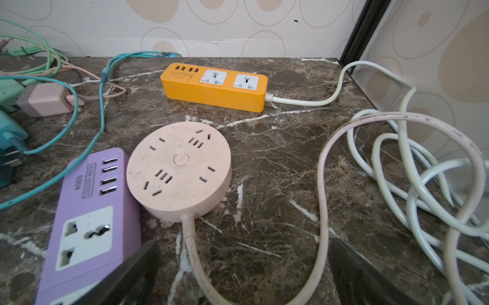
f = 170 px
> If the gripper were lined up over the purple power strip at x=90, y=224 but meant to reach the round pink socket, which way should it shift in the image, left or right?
right
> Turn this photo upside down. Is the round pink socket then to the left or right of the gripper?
right
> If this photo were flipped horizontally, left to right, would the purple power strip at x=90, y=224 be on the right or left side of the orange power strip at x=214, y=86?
right
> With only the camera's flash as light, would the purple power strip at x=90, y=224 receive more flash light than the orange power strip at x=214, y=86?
yes
